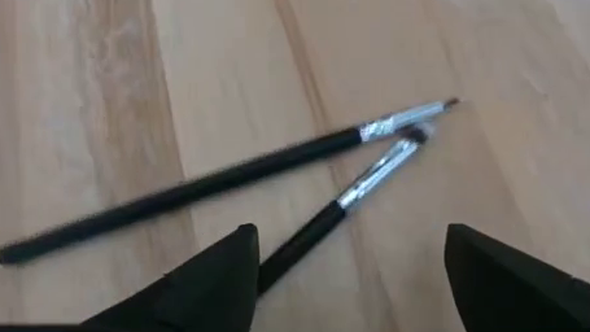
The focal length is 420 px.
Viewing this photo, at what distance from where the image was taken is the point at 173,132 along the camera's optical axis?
12.5cm

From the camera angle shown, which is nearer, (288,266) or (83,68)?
(288,266)

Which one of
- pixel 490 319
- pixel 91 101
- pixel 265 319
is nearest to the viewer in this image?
pixel 490 319

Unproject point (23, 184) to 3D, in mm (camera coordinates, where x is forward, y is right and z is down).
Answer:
(117, -75, 5)

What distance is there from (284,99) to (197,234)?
0.159 feet

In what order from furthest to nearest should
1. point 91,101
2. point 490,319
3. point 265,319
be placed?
point 91,101
point 265,319
point 490,319

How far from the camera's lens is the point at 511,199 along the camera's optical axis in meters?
0.12

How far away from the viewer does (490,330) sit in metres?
0.08

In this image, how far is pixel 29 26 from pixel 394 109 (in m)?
0.12

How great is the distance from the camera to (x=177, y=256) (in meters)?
0.11

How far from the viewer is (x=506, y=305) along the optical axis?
75mm

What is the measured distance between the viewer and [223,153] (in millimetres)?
123

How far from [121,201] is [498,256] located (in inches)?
3.74

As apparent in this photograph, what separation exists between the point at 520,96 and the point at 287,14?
0.08 metres

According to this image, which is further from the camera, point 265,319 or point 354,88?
point 354,88

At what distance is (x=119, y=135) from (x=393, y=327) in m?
0.09

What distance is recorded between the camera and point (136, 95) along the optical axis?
13.0 cm

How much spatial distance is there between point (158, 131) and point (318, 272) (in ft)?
0.20

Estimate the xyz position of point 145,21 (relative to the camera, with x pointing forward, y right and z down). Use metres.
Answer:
(0.141, -0.050, -0.048)

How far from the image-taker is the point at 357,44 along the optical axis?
0.14 m

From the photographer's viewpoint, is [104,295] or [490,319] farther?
[104,295]

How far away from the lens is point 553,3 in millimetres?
148

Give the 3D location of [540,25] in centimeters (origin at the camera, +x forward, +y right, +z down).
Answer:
(14.4, 8.7, -5.0)
